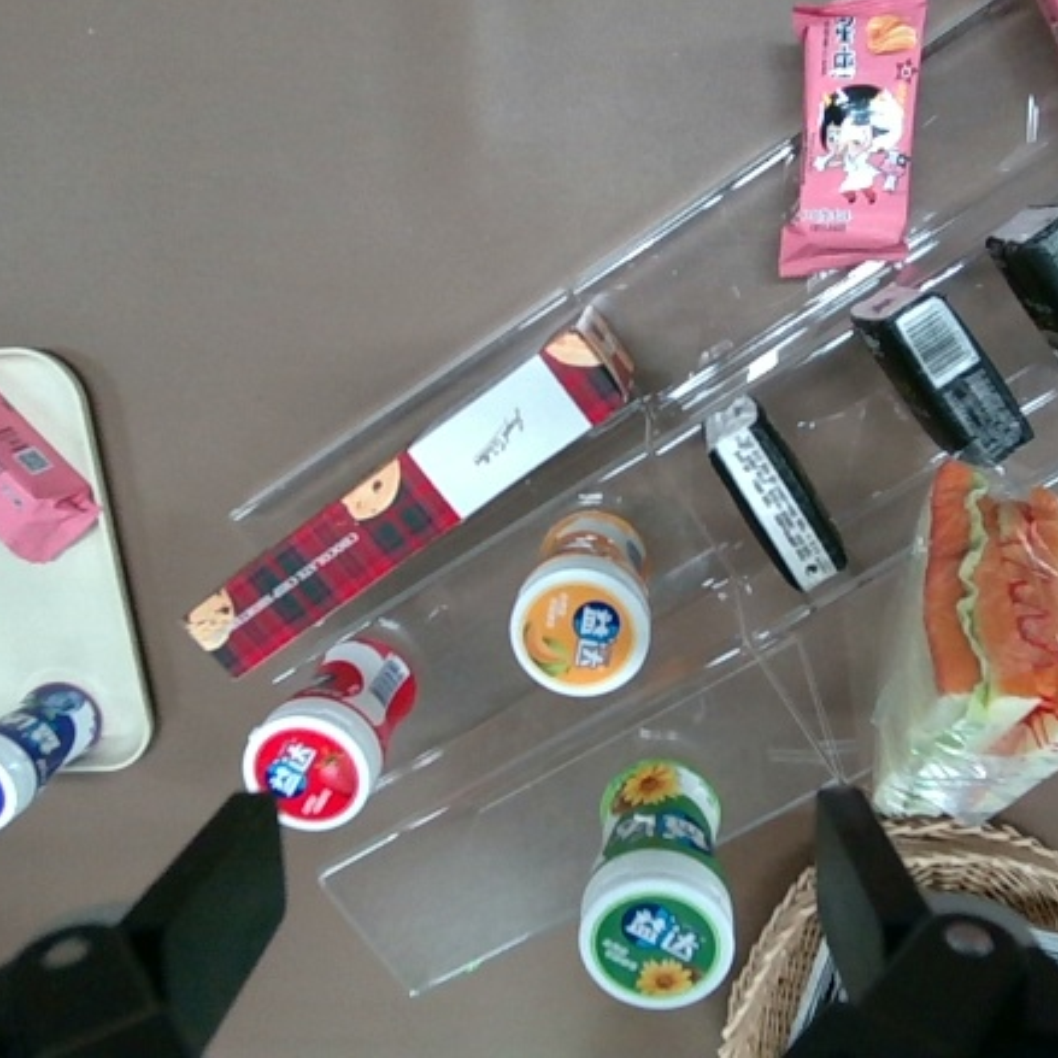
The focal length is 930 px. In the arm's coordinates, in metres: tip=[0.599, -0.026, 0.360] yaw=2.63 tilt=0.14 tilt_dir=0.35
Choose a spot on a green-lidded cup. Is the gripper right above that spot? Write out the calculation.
Green-lidded cup: at (659, 902)
Spot straight below the gripper: (662, 422)
Gap right in the image ≈ 0.008 m
Gap up in the image ≈ -0.131 m
Image right, in the arm's axes = (cos(yaw), sin(yaw)) = (cos(2.63), sin(2.63)) = (-0.872, 0.490)
Image up, in the arm's axes = (-sin(yaw), cos(yaw)) = (-0.490, -0.872)
Move = gap right × image right + gap up × image up = 0.008 × (-0.872, 0.490) + (-0.131) × (-0.490, -0.872) = (0.057, 0.118) m
Target = tip + move = (0.599, -0.026) + (0.057, 0.118) = (0.656, 0.092) m
Distance to move = √(0.057² + 0.118²) = 0.131 m
Lined up (within 0.02 m)? 0.131 ≥ 0.02, so no
